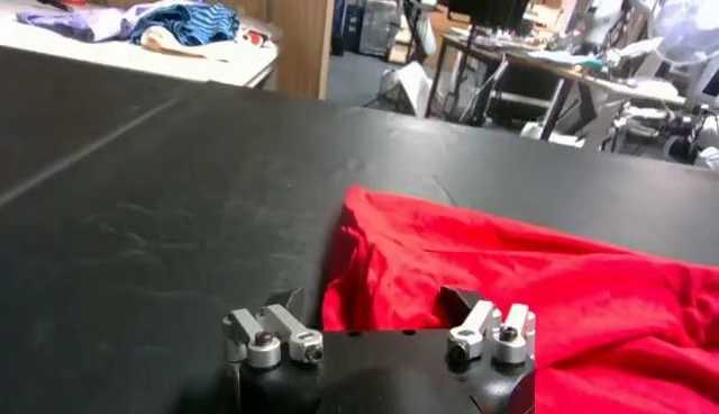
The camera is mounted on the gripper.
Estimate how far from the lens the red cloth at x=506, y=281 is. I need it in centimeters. Approximately 26.3 centimeters.
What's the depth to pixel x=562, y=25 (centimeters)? I'd say 585.9 centimeters.
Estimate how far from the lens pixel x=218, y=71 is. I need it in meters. Approximately 0.661 meters.
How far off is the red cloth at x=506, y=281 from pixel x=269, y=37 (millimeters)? I get 910 millimeters.
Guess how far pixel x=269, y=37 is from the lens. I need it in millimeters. The camera is 949 millimeters from pixel x=269, y=37.
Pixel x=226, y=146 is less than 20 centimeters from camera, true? no
